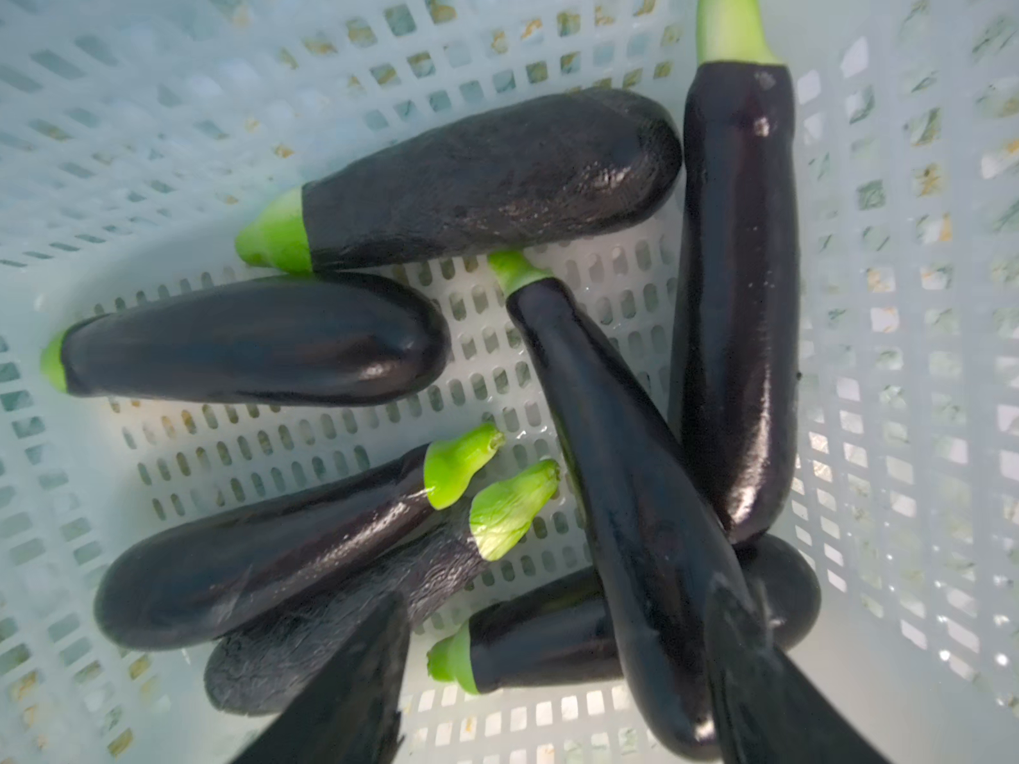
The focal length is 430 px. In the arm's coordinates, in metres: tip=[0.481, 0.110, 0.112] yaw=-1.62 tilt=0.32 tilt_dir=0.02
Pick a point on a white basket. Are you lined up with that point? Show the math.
White basket: pixel (938, 327)
Where the gripper would land: (551, 482)
Gap right in the image ≈ 0.098 m
Gap up in the image ≈ 0.059 m
Image right, in the arm's axes = (cos(yaw), sin(yaw)) = (cos(-1.62), sin(-1.62)) = (-0.049, -0.999)
Image up, in the arm's axes = (-sin(yaw), cos(yaw)) = (0.999, -0.049)
Move = gap right · image right + gap up · image up = 0.098 · (-0.049, -0.999) + 0.059 · (0.999, -0.049) = (0.054, -0.101) m
New position = tip + move = (0.481, 0.110) + (0.054, -0.101) = (0.535, 0.009) m
Distance to move = √(0.054² + (-0.101)²) = 0.115 m
Lined up (within 0.02 m)? 0.115 ≥ 0.02, so no
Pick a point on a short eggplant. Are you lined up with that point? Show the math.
Short eggplant: pixel (545, 639)
Where the gripper would land: (551, 482)
Gap right in the image ≈ -0.002 m
Gap up in the image ≈ -0.048 m
Image right, in the arm's axes = (cos(yaw), sin(yaw)) = (cos(-1.62), sin(-1.62)) = (-0.049, -0.999)
Image up, in the arm's axes = (-sin(yaw), cos(yaw)) = (0.999, -0.049)
Move = gap right · image right + gap up · image up = -0.002 · (-0.049, -0.999) + (-0.048) · (0.999, -0.049) = (-0.048, 0.004) m
New position = tip + move = (0.481, 0.110) + (-0.048, 0.004) = (0.433, 0.114) m
Distance to move = √((-0.048)² + 0.004²) = 0.048 m
Lined up (within 0.02 m)? 0.048 ≥ 0.02, so no
